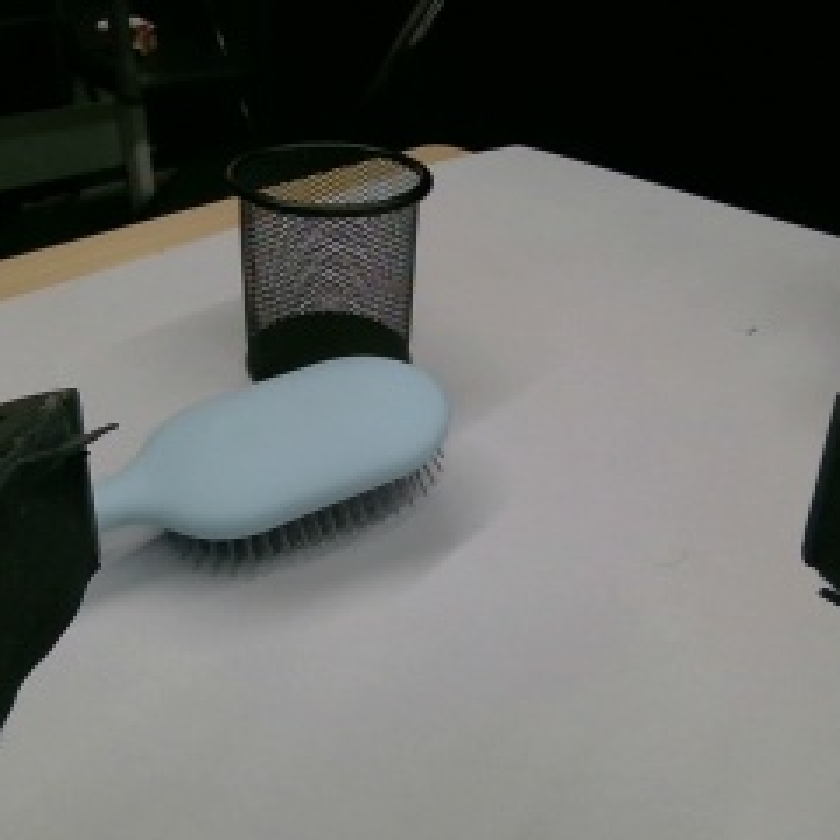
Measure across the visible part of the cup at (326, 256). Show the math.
Real span ≈ 7.5 cm
Edge pixels: (244, 265), (414, 248)
Apparent span = √((414 - 244)² + (265 - 248)²) = 171 px
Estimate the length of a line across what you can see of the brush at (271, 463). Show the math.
Real span ≈ 6.3 cm
Edge pixels: (247, 390), (300, 549)
Apparent span = √((300 - 247)² + (549 - 390)²) = 168 px
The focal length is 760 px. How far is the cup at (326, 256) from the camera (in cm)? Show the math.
Distance from the camera = focal length × real span / apparent span = 760 × 7.5 / 171 = 33.3 cm
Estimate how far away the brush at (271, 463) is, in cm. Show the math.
Distance from the camera = focal length × real span / apparent span = 760 × 6.3 / 168 = 28.5 cm
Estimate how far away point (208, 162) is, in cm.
130.2
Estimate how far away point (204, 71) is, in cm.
190.2
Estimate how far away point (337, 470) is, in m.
0.261
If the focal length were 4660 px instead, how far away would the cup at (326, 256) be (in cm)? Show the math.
Distance from the camera = focal length × real span / apparent span = 4660 × 7.5 / 171 = 204.4 cm
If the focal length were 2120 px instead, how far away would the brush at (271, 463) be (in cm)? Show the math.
Distance from the camera = focal length × real span / apparent span = 2120 × 6.3 / 168 = 79.5 cm
